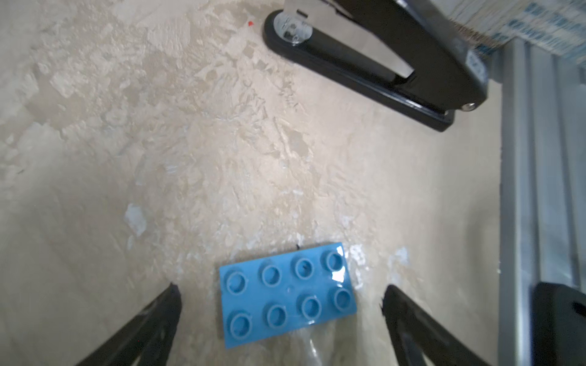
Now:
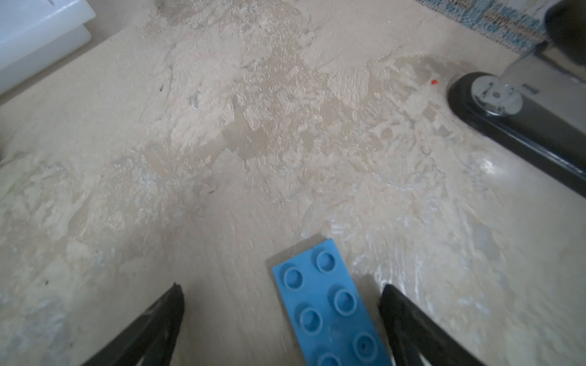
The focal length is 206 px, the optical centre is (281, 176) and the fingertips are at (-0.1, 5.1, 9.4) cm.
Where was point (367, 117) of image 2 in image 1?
[192, 63]
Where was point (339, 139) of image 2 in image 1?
[165, 88]
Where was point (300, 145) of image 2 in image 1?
[125, 101]
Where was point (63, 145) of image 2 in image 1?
out of view
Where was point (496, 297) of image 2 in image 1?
[307, 181]
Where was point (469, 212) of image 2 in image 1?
[285, 125]
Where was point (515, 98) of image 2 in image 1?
[306, 27]
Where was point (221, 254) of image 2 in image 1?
[45, 228]
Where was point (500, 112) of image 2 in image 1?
[297, 40]
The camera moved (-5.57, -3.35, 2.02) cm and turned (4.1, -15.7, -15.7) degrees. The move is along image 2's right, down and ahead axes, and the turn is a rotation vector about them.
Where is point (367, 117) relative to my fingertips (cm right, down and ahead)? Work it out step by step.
In image 1: (192, 63)
Lens distortion: small
With the camera's turn undone = (192, 63) rotated by (-4.1, 15.7, 15.7) degrees = (283, 76)
Disparity in x = 283 − 367 = -84 px
Pixels from centre = 283 − 281 = 2 px
Depth = (focal length × move right − pixels from centre × move ahead) ÷ disparity = (206 × (-5.57) − 2 × 2.02) ÷ (-84) = (-1147.42 − 4.04) ÷ (-84) = -1151.46 ÷ (-84) = 13.7 cm
Right of the camera ≈ 5.8 cm
Down from the camera ≈ -3.7 cm
From the fingertips = (right, down, depth) − fingertips = (5.8, -3.7, 13.7) − (-0.1, 5.1, 9.4) = (5.9, -8.8, 4.3) cm
Is that point where the fingertips would close? no
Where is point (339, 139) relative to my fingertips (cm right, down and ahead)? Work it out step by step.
In image 1: (165, 88)
Lens distortion: small
With the camera's turn undone = (165, 88) rotated by (-4.1, 15.7, 15.7) degrees = (254, 94)
Disparity in x = 254 − 339 = -85 px
Pixels from centre = 254 − 281 = -27 px
Depth = (focal length × move right − pixels from centre × move ahead) ÷ disparity = (206 × (-5.57) − (-27) × 2.02) ÷ (-85) = (-1147.42 − (-54.54)) ÷ (-85) = -1092.88 ÷ (-85) = 12.9 cm
Right of the camera = (x − centre x) × depth ÷ focal length = (339 − 281) × 12.9 ÷ 206 = 3.6 cm
Down from the camera = (y − centre y) × depth ÷ focal length = (139 − 176) × 12.9 ÷ 206 = -2.3 cm
From the fingertips = (right, down, depth) − fingertips = (3.6, -2.3, 12.9) − (-0.1, 5.1, 9.4) = (3.7, -7.4, 3.5) cm
Is that point where the fingertips would close? no
